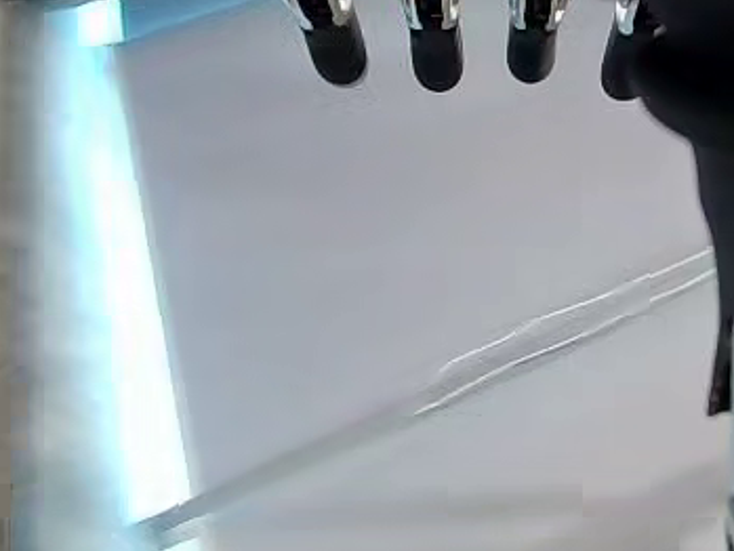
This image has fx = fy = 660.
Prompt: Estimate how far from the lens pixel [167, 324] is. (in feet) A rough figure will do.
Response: About 5 ft.

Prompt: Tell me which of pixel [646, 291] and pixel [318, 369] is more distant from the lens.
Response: The farther one is pixel [318, 369].

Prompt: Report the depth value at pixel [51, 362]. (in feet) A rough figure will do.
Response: 4 ft.

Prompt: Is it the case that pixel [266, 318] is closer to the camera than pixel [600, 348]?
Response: no

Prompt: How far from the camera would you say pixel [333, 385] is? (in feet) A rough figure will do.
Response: The depth is 4 ft.

